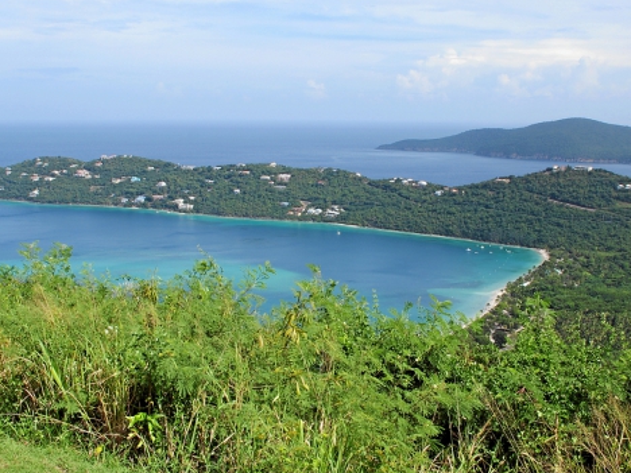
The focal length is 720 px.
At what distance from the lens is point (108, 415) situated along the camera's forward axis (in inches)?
146

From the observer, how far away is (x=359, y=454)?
134 inches

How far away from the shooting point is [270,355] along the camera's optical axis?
3.98 m

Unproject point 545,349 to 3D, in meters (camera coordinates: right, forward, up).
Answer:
(1.46, 4.52, -0.72)

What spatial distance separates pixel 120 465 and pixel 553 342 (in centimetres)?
276

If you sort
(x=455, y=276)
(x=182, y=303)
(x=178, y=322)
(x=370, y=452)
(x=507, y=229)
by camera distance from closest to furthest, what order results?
(x=370, y=452)
(x=178, y=322)
(x=182, y=303)
(x=455, y=276)
(x=507, y=229)

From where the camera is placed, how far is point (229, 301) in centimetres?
491

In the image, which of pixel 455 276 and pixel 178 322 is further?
pixel 455 276

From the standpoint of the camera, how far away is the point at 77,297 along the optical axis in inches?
227

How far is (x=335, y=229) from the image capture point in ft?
161

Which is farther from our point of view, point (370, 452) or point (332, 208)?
point (332, 208)

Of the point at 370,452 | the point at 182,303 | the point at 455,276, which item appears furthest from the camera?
the point at 455,276

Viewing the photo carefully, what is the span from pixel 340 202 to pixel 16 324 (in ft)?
163

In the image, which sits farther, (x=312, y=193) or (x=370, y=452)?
(x=312, y=193)

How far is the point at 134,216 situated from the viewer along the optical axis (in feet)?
170

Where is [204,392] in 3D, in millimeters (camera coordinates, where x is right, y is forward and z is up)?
(-565, 3653, -796)

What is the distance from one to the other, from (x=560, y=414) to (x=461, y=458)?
26.6 inches

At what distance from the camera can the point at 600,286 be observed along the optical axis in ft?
95.0

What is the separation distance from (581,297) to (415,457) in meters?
24.6

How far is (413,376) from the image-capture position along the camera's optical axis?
176 inches

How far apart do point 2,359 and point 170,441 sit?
1536mm

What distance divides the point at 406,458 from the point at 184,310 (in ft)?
6.56

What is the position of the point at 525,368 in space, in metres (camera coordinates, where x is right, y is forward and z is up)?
(1.28, 4.35, -0.81)
